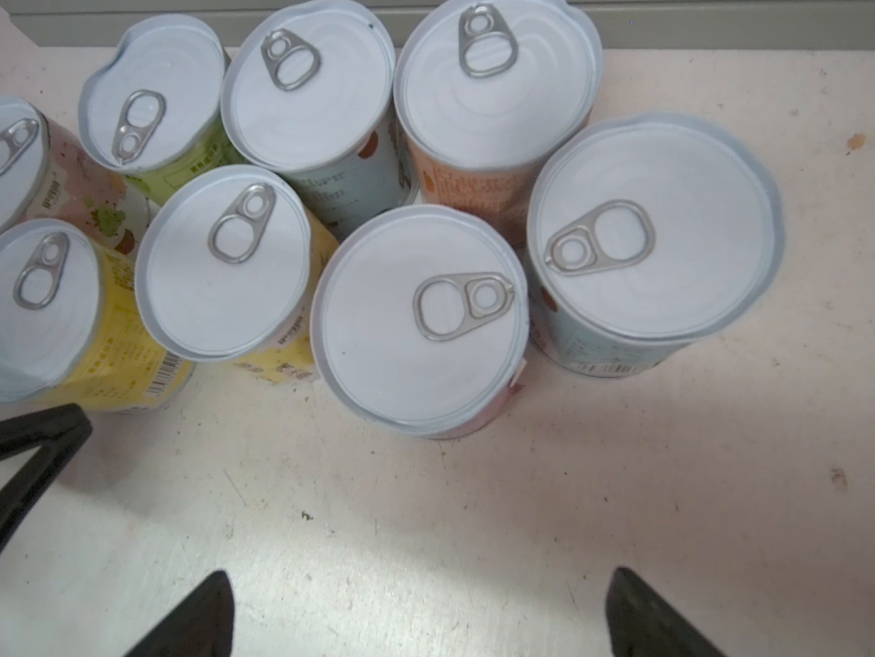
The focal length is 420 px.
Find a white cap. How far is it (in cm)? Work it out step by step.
Location: (493, 122)
Endpoints: (395, 94), (602, 59)
Size in the image = sqrt((602 - 395)^2 + (94 - 59)^2) = 210 px
Actual size: about 7.5 cm
Depth = focal length * actual size / size in the image = 420 * 7.5 / 210 = 15.0 cm
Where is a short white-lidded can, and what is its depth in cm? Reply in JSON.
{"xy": [656, 210], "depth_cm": 13.4}
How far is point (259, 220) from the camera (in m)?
0.162
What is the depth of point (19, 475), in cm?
14.9
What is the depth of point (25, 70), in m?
0.302
